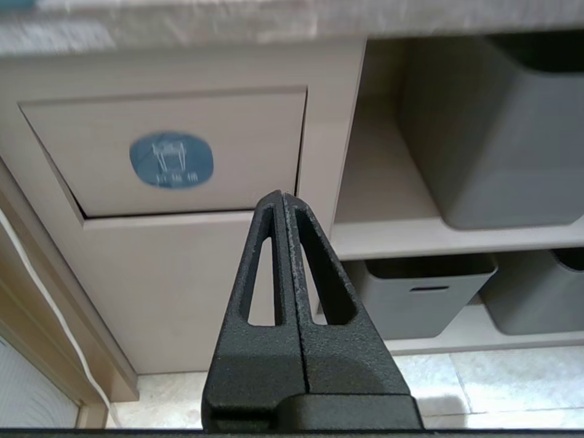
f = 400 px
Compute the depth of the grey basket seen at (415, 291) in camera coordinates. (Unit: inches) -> I'd say 31.1 in.
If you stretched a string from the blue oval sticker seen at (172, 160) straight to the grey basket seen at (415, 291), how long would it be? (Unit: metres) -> Just about 0.564 m.
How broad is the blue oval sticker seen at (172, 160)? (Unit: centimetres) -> I'd put it at 10.0 cm.
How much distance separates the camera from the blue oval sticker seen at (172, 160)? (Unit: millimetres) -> 488 mm or so.
